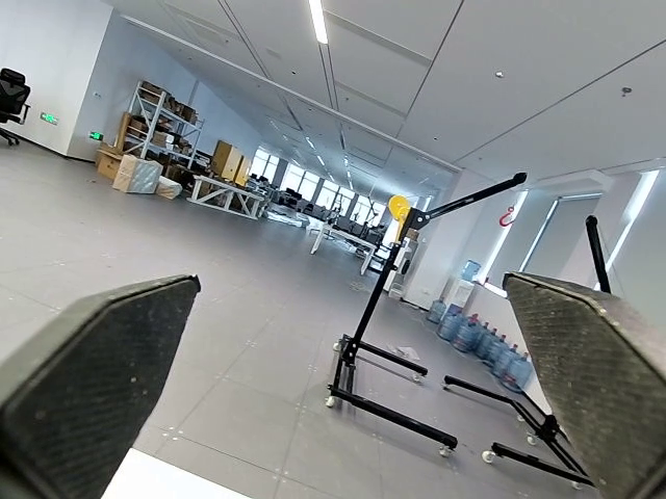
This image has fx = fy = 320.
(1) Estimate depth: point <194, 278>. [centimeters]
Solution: 9.6 cm
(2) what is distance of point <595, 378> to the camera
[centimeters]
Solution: 6.3 cm
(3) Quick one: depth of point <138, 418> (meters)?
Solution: 0.073 m
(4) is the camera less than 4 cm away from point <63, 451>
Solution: no
